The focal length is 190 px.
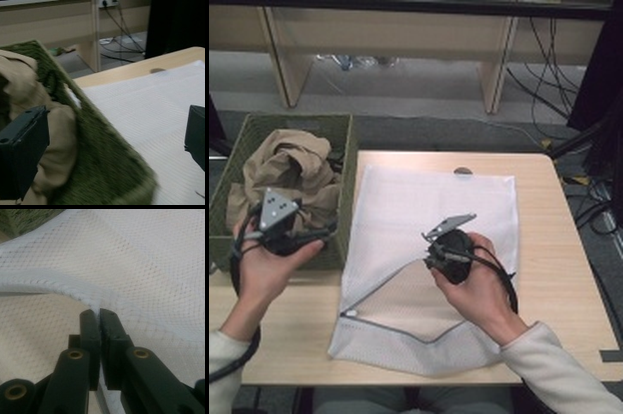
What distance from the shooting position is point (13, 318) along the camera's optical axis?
7.92 inches

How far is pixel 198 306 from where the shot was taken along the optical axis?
246 millimetres

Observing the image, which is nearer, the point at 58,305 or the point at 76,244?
the point at 58,305

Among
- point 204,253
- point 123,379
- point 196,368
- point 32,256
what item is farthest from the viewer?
point 204,253

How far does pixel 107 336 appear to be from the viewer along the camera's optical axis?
0.266 ft

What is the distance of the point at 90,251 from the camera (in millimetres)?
254

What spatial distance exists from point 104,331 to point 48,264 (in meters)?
0.18

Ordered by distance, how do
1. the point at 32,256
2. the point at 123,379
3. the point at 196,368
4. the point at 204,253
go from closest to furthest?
the point at 123,379 < the point at 196,368 < the point at 32,256 < the point at 204,253

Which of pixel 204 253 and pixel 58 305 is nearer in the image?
pixel 58 305

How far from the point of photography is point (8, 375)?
0.601ft

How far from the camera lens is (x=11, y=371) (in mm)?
185

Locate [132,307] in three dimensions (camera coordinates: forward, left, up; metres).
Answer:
(0.206, -0.031, 0.004)

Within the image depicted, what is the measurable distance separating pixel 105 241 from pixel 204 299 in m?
0.15

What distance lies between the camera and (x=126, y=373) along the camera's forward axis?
0.07 m

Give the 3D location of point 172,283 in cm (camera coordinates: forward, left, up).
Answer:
(25.2, -9.0, 3.6)

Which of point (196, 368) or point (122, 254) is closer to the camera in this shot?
point (196, 368)

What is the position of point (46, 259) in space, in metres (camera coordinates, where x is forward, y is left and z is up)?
(0.240, 0.074, 0.070)

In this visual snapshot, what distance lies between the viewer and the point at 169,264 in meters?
0.26

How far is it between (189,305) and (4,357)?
0.23 metres

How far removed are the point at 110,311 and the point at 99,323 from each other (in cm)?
1.1

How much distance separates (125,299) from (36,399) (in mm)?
180

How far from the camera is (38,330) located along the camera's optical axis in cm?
20.2

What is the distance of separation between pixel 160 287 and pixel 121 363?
0.625 ft
